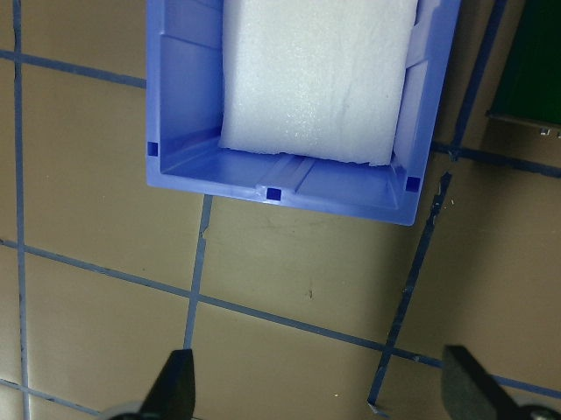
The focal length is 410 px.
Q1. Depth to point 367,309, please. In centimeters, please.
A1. It's 46 centimeters away.

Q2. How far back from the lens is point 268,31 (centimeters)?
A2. I'd say 36 centimeters.

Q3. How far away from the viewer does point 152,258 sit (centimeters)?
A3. About 50 centimeters.

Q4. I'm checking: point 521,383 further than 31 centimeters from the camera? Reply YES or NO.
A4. YES.

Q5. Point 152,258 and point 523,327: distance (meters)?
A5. That's roughly 0.43 meters.

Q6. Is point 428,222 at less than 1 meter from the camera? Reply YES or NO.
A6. YES.

